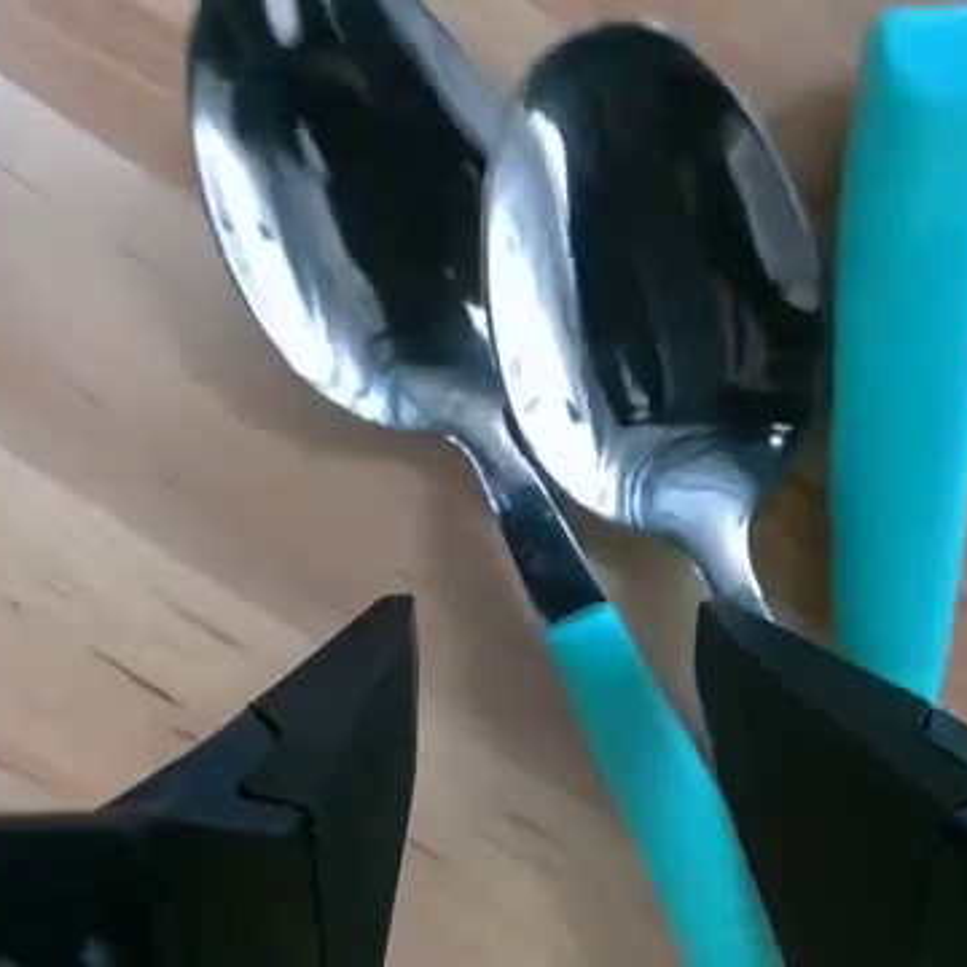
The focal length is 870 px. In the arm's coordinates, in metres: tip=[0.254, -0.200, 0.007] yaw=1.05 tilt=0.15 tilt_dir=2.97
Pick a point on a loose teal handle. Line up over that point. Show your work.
Loose teal handle: at (922, 320)
Going straight down, the gripper lands at: (581, 627)
Error right in the picture: about 0.036 m
Error up in the picture: about 0.038 m
Picture right, in the arm's axes = (cos(yaw), sin(yaw)) = (cos(1.05), sin(1.05)) = (0.498, 0.867)
Picture up, in the arm's axes = (-sin(yaw), cos(yaw)) = (-0.867, 0.498)
Move = error right * picture right + error up * picture up = 0.036 * (0.498, 0.867) + 0.038 * (-0.867, 0.498) = (-0.015, 0.050) m
Target = tip + move = (0.254, -0.200) + (-0.015, 0.050) = (0.239, -0.150) m
Length of the move = sqrt((-0.015)^2 + 0.050^2) = 0.052 m
Lined up to begin with (within 0.02 m)? 0.052 >= 0.02, so no
